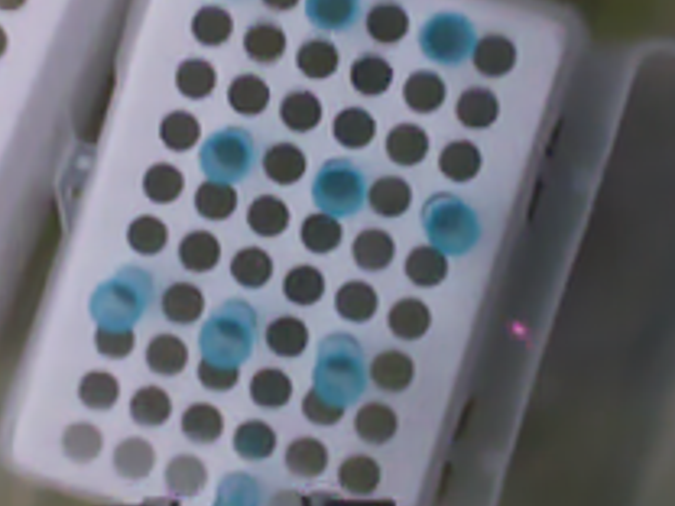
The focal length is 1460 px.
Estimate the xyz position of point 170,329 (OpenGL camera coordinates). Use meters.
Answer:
(-0.032, -0.015, -0.284)

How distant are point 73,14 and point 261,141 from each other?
44mm

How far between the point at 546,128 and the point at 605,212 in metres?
0.056

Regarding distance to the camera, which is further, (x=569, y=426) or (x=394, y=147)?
(x=569, y=426)

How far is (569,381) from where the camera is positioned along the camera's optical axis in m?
0.340

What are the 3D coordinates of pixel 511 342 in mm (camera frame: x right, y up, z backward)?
(39, -20, -336)

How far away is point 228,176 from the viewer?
278 mm

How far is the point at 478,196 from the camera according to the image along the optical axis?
0.282 meters

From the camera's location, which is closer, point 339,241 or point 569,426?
point 339,241

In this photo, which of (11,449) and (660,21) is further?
(660,21)

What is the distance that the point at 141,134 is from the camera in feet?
0.914

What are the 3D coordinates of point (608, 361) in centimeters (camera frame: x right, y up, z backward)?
(6.1, -2.4, -34.0)

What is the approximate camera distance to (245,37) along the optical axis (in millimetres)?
275

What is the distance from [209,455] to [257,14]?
0.086 meters

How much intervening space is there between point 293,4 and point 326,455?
0.088m

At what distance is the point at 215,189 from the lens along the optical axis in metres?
0.283

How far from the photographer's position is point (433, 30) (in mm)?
275

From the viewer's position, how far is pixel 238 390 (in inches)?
11.26

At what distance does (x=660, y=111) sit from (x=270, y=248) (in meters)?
0.104

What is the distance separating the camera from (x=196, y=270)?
283mm

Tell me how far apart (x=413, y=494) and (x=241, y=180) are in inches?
2.76
